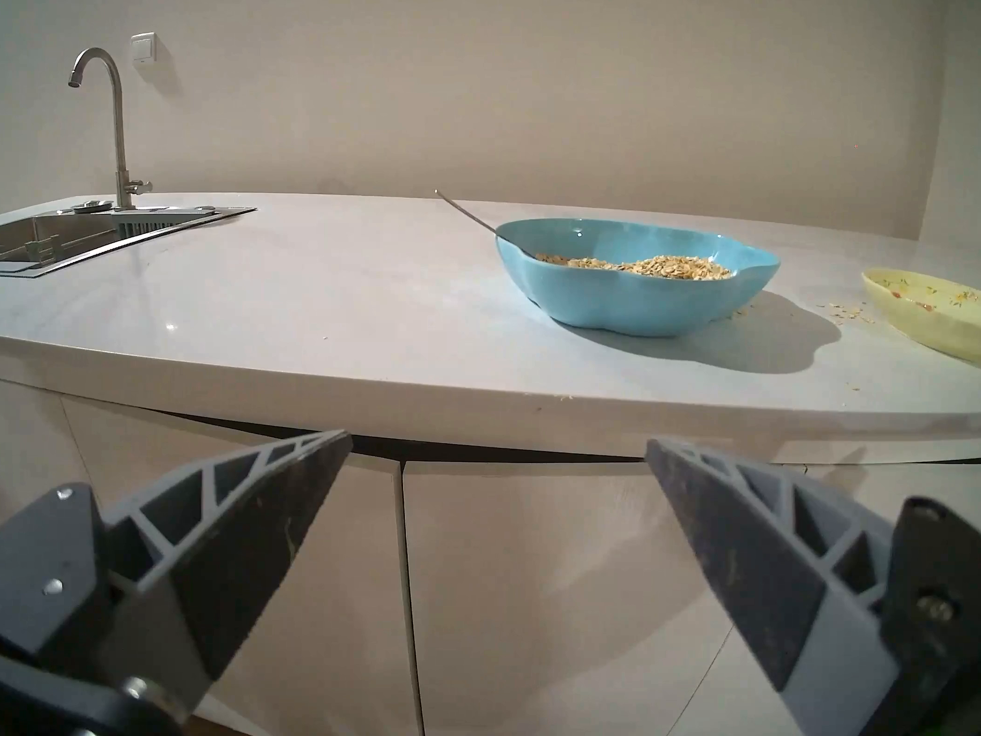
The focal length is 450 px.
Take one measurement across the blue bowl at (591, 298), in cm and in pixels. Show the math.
Real size ≈ 18.2 cm
Edge pixels: (503, 261), (754, 295)
Size in the image = √((754 − 503)² + (295 − 261)²) = 253 px
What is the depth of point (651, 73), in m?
1.062
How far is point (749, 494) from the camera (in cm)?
7.3
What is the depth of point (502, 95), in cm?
109.1
